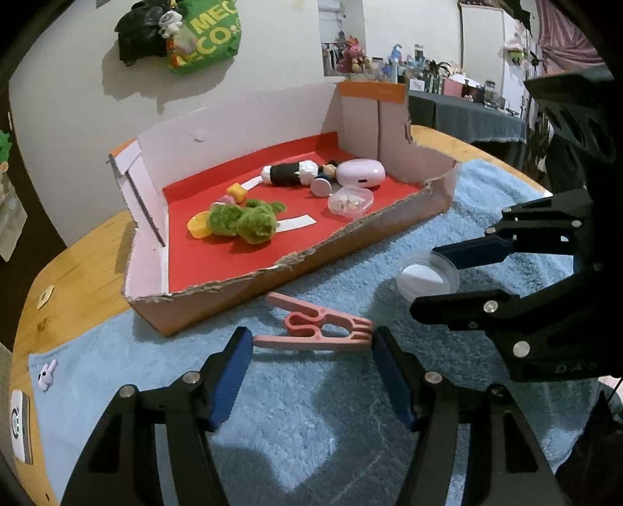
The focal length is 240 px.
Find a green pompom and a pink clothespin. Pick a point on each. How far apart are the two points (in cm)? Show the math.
Green pompom: pixel (224, 216), depth: about 18.8 cm
Pink clothespin: pixel (306, 318), depth: about 12.0 cm
Gap across the image: about 9.9 cm
Depth gap = 18.8 - 12.0 = 6.8 cm
Distance = sqrt(gap across the image^2 + depth gap^2) = sqrt(9.9^2 + 6.8^2) = 12.0 cm
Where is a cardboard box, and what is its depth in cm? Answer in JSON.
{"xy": [180, 280], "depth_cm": 17.2}
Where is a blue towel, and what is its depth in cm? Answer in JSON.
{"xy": [312, 431], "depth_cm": 10.0}
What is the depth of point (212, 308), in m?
0.137
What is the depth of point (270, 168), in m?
0.258
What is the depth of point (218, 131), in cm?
24.3
